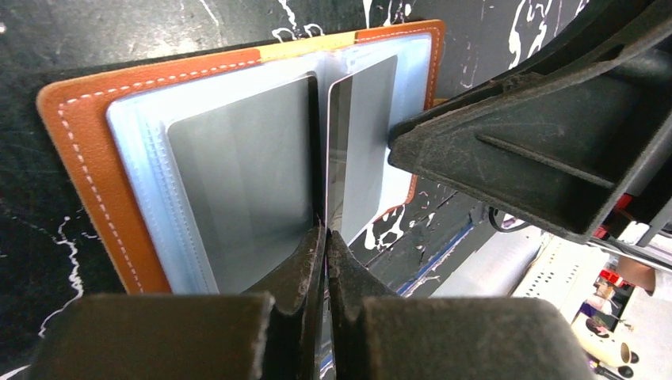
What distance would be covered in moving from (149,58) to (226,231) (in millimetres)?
58

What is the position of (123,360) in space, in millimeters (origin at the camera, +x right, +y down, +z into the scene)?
(-18, 15, 30)

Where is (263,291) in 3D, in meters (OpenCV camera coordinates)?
(-0.016, 0.023, 0.080)

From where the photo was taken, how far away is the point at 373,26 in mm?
138

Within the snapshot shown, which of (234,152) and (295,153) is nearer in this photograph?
(234,152)

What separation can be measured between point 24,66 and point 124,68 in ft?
0.063

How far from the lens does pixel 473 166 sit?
0.136m

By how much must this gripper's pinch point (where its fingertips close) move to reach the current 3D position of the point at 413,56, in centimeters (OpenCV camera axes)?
(4.0, -7.9, 0.3)

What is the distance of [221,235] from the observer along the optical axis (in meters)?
0.118

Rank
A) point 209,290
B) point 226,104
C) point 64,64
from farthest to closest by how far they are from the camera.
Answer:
point 209,290 > point 226,104 > point 64,64

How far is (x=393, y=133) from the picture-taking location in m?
0.160

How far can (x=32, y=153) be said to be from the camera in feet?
0.263

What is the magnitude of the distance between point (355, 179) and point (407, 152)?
1.10 inches

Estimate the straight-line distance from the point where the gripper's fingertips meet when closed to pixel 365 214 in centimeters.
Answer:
3.6

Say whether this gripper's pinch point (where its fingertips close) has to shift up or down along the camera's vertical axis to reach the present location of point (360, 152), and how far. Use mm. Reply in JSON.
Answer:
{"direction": "up", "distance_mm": 36}

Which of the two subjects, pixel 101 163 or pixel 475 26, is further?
pixel 475 26

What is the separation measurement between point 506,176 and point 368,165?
2.30 inches

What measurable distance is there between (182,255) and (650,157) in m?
0.162

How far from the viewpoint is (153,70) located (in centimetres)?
8.6

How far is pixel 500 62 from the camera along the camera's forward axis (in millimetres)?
233

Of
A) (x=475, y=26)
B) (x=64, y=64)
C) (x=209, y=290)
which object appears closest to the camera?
(x=64, y=64)

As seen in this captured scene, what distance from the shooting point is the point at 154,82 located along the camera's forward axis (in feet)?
0.285

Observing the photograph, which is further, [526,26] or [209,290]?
[526,26]

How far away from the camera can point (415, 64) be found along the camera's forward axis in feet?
0.513

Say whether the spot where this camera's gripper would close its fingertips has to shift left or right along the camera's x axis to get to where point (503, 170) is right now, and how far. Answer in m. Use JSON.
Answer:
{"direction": "right", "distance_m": 0.071}

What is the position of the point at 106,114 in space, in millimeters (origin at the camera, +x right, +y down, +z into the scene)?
(-53, -19, 80)

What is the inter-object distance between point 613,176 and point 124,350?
147mm
